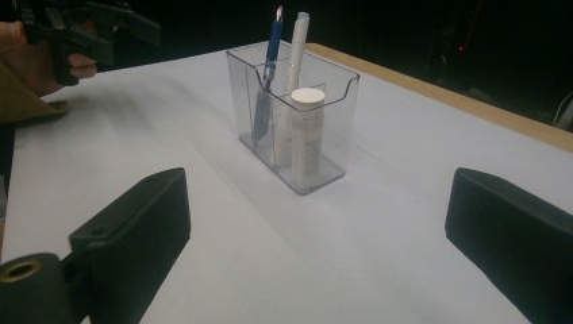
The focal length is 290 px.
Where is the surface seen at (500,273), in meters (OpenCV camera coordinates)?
(0.052, 0.027, 0.071)

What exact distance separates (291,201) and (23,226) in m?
0.224

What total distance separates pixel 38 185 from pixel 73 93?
0.236 metres

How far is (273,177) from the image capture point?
292mm

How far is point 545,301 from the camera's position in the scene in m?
0.062

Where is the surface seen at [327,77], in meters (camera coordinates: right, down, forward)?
(0.038, -0.077, 0.269)

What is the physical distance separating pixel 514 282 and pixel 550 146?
1.206 ft

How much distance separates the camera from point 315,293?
0.195 m

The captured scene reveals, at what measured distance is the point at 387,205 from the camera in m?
0.260

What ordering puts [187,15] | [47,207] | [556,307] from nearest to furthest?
[556,307] < [47,207] < [187,15]

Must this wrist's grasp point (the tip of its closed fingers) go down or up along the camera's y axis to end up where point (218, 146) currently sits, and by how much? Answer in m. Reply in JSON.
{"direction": "up", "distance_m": 0.024}

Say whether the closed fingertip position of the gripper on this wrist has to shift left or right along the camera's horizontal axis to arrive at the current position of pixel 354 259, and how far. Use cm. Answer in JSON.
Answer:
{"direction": "right", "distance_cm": 4.1}

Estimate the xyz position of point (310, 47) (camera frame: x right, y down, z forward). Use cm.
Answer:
(5.9, -28.1, 72.3)

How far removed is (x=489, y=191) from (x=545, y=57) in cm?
197.3

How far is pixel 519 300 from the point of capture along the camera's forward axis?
0.222 feet

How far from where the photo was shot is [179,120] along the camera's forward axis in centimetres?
38.7

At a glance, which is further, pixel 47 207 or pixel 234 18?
pixel 234 18

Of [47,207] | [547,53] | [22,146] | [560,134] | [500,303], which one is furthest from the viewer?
[547,53]

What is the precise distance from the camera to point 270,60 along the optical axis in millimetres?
310

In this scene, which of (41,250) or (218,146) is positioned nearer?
(41,250)

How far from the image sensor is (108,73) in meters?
0.530

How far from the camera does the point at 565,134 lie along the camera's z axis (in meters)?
0.390

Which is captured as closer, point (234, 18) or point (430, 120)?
point (430, 120)

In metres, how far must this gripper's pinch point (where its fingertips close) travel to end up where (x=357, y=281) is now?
0.124

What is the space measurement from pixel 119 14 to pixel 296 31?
0.230 metres

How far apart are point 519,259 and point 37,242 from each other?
0.298 m

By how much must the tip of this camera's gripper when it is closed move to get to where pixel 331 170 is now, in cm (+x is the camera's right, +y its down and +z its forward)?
(3.4, 0.2, 16.5)
